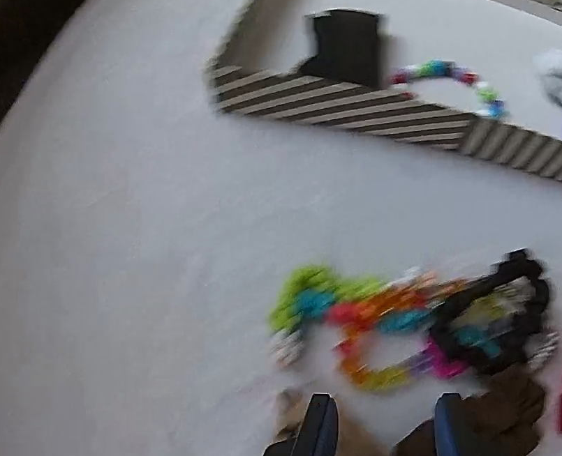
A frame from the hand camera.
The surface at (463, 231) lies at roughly two hundred fourteen millimetres from the camera.
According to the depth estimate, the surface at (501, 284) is one hundred seventy-five millimetres from the camera.
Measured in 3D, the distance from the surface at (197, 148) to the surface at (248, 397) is one hundred forty-one millimetres.
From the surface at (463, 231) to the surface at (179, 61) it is two hundred twenty-three millimetres.
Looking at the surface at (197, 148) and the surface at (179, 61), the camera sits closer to the surface at (197, 148).
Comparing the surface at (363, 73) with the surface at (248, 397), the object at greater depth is the surface at (363, 73).
